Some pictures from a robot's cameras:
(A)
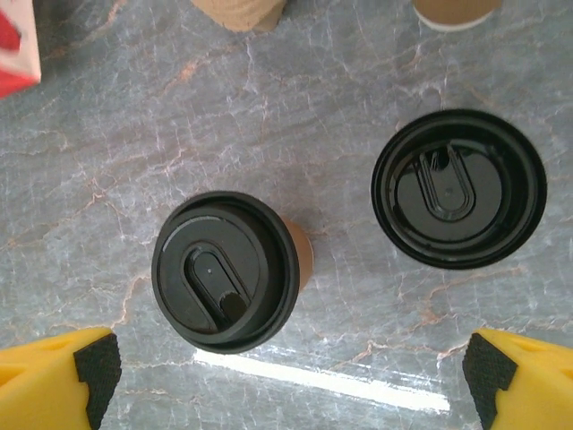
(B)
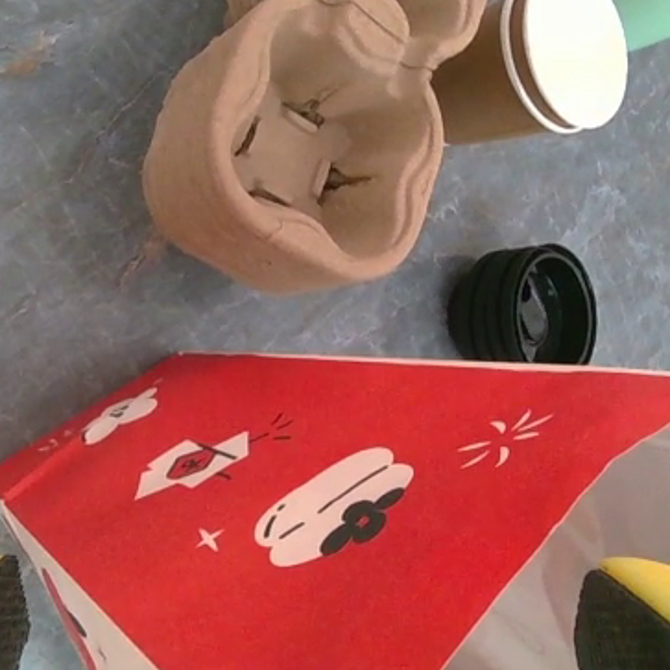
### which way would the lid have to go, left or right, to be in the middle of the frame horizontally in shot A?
left

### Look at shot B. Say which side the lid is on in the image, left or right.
right

